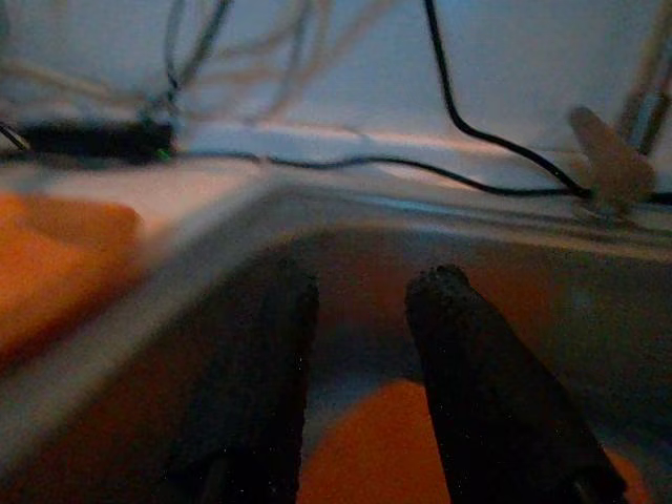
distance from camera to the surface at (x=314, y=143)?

The distance between the lens and the surface at (x=314, y=143) is 15.3in.

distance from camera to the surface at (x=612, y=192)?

The distance between the lens and the surface at (x=612, y=192) is 10.6in.

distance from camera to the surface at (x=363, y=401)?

The distance between the lens and the surface at (x=363, y=401) is 11.5in.

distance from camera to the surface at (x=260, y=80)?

The distance between the lens and the surface at (x=260, y=80) is 15.2in.

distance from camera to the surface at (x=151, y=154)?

The distance between the lens and the surface at (x=151, y=154) is 15.7in.

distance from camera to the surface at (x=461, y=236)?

The distance between the lens and the surface at (x=461, y=236) is 11.4in.

